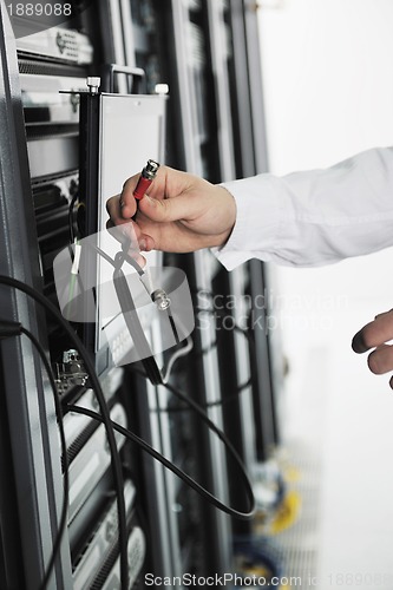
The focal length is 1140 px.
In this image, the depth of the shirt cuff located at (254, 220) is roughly 1.177 meters.
